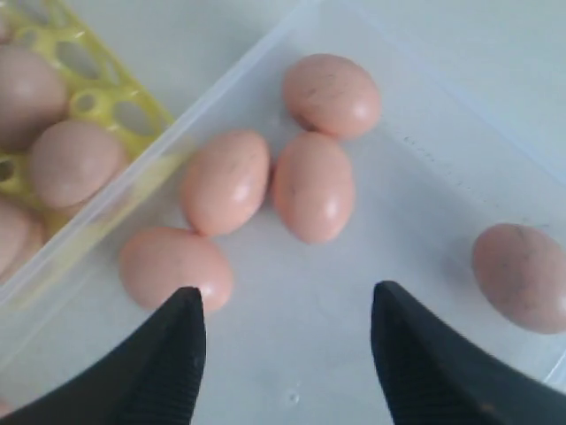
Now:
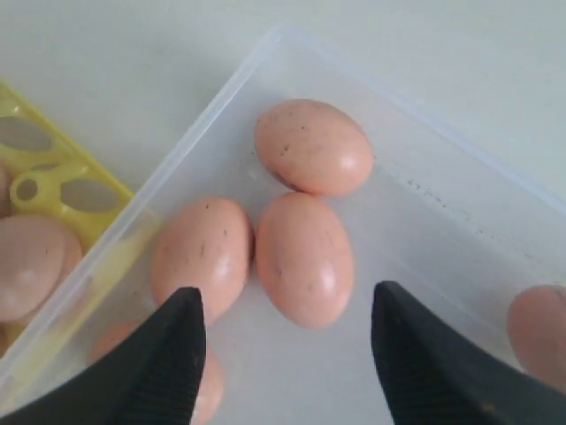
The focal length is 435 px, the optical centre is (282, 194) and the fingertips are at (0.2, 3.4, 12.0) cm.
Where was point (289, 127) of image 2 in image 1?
[318, 74]
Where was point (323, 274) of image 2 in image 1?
[329, 197]
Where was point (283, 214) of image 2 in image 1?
[302, 147]
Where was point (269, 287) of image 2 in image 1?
[281, 207]
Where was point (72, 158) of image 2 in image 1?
[126, 83]
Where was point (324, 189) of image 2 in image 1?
[338, 130]
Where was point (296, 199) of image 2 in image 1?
[314, 137]
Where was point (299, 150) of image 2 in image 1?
[324, 94]
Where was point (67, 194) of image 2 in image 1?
[118, 112]
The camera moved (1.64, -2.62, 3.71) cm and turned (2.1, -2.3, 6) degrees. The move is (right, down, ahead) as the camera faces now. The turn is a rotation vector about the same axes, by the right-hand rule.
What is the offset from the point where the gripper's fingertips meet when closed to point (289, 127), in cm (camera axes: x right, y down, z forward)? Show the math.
Match in image 1: (318, 74)
Lens distortion: small
Without the rotation = (318, 74) rotated by (-2.1, 2.3, -6) degrees = (323, 87)
Shift in y = 87 - 127 = -40 px
Pixels from centre = 87 - 194 = -107 px
Depth = (focal length * move down - pixels from centre * move ahead) / shift = (435 * (-2.62) - (-107) * 3.71) / (-40) = (-1139.7 - (-396.97)) / (-40) = -742.73 / (-40) = 18.6 cm
Right of the camera = (x - centre x) * depth / focal length = (289 - 282) * 18.6 / 435 = 0.3 cm
Down from the camera = (y - centre y) * depth / focal length = (127 - 194) * 18.6 / 435 = -2.9 cm
From the fingertips = (right, down, depth) - fingertips = (0.3, -2.9, 18.6) - (0.2, 3.4, 12.0) = (0.1, -6.3, 6.6) cm
If I closed now, would that point be between the fingertips? no
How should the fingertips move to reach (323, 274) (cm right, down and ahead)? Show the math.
Match in image 1: (329, 197)
Lens distortion: small
Without the rotation = (329, 197) rotated by (-2.1, 2.3, -6) degrees = (348, 207)
Shift in y = 207 - 274 = -67 px
Pixels from centre = 207 - 194 = 13 px
Depth = (focal length * move down - pixels from centre * move ahead) / shift = (435 * (-2.62) - 13 * 3.71) / (-67) = (-1139.7 - 48.23) / (-67) = -1187.93 / (-67) = 17.7 cm
Right of the camera = (x - centre x) * depth / focal length = (323 - 282) * 17.7 / 435 = 1.7 cm
Down from the camera = (y - centre y) * depth / focal length = (274 - 194) * 17.7 / 435 = 3.3 cm
From the fingertips = (right, down, depth) - fingertips = (1.7, 3.3, 17.7) - (0.2, 3.4, 12.0) = (1.5, -0.1, 5.7) cm
If I closed now, would that point be between the fingertips? no
